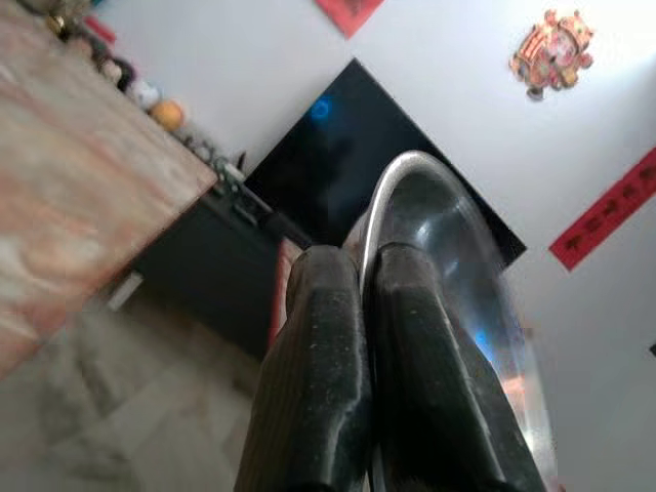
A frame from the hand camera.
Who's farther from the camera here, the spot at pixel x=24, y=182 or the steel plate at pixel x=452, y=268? spot at pixel x=24, y=182
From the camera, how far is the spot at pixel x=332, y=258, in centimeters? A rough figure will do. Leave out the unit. 9
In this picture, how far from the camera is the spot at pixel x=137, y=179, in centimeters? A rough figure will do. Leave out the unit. 59
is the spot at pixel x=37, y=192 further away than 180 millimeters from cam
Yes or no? yes
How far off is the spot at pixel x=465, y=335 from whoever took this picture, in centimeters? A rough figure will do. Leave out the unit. 7
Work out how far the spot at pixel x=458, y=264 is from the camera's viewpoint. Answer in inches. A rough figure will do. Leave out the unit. 8
